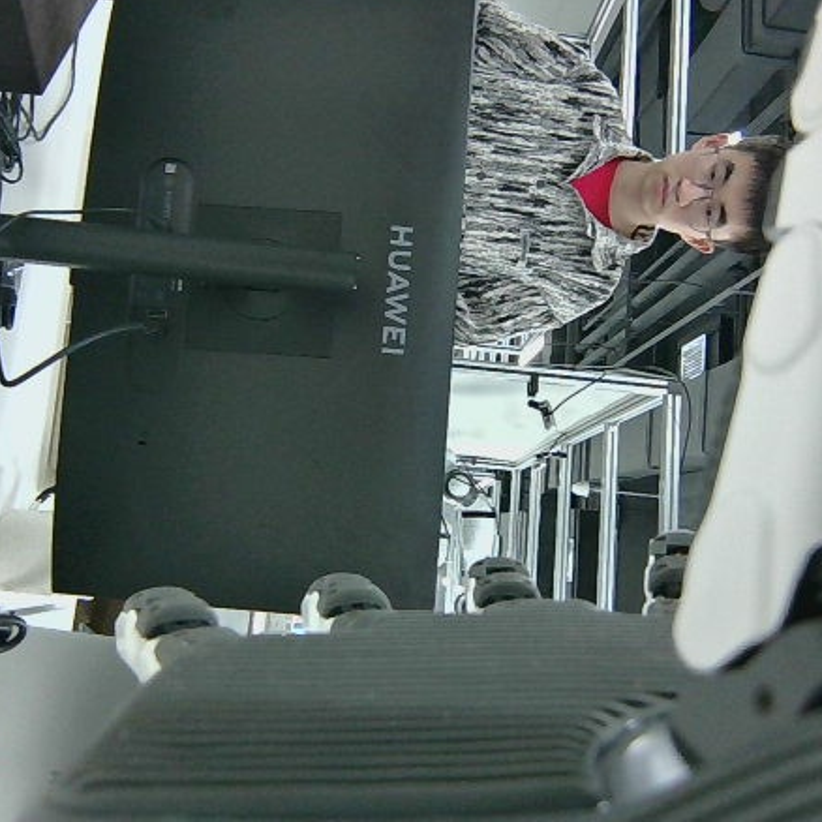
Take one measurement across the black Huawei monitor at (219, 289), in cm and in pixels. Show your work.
Actual size ≈ 31.3 cm
Edge pixels: (74, 279), (452, 306)
Size in the image = √((452 - 74)² + (306 - 279)²) = 379 px
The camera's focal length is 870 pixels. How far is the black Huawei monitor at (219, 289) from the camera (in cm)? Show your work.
Distance = focal length · actual size / size in the image = 870 · 31.3 / 379 = 71.8 cm
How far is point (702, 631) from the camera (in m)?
0.095
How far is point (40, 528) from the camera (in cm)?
85.5
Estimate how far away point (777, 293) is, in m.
0.108
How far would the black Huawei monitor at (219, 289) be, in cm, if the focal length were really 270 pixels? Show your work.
Distance = focal length · actual size / size in the image = 270 · 31.3 / 379 = 22.3 cm
